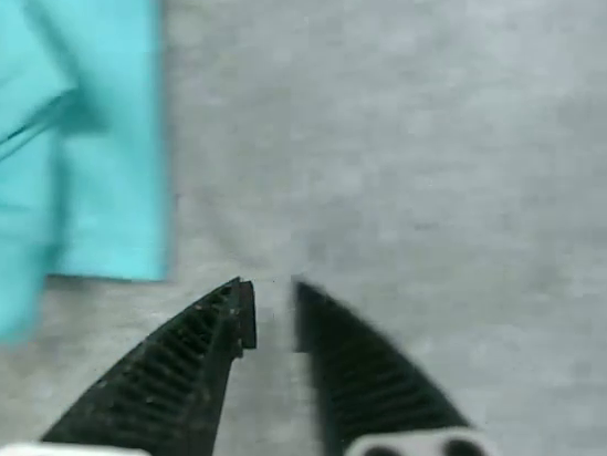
Checking: how far is point column 501, row 147 from my camera right now in cm? Digits only.
14.6
Work out whether point column 471, row 452 or point column 101, row 82 is the more distant one.
point column 101, row 82
What depth would a depth sensor at the camera report for point column 536, row 369 in cm? Digits only.
16.7
Tell me the distance from the viewpoint to point column 226, row 403. Answer in cm. Digits only.
17.1
